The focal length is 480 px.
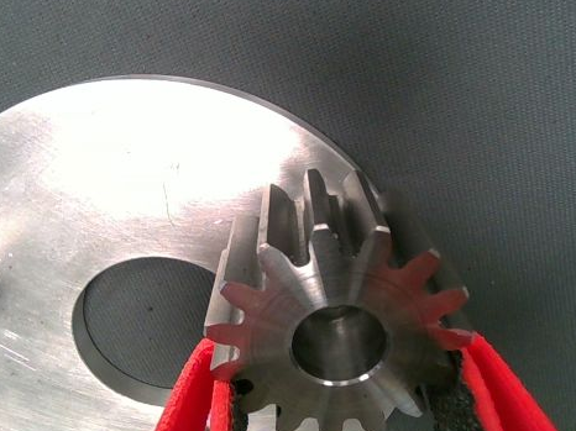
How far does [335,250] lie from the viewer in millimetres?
69

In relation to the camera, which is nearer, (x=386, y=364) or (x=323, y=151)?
(x=386, y=364)

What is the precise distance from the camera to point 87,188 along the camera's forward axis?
0.373 ft

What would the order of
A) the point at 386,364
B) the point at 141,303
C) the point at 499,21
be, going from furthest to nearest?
the point at 141,303
the point at 499,21
the point at 386,364

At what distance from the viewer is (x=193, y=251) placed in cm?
12.1

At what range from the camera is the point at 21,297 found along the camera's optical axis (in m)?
0.126

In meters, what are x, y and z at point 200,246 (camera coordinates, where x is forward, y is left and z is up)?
(0.120, 0.022, -0.008)

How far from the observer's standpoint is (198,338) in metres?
0.135

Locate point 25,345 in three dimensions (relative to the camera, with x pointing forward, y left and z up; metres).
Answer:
(0.133, 0.074, -0.036)

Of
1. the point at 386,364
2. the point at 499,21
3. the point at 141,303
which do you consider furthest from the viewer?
the point at 141,303

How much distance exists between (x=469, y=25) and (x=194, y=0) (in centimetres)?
6.0

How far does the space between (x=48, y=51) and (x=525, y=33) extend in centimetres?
10.7

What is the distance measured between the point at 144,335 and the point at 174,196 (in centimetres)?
4.7

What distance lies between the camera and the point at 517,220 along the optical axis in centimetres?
12.2

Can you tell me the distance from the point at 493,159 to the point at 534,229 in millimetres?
23

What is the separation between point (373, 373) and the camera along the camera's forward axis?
77 mm

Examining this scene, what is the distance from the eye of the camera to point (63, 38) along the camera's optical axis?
107mm

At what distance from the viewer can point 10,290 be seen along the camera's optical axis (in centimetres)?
12.5

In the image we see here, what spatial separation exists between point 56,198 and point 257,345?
70mm

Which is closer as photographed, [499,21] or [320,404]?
[320,404]

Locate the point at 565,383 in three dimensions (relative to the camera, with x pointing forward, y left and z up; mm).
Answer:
(142, -84, -51)

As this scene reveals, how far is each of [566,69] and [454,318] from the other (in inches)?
2.75

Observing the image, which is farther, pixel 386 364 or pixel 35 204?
pixel 35 204
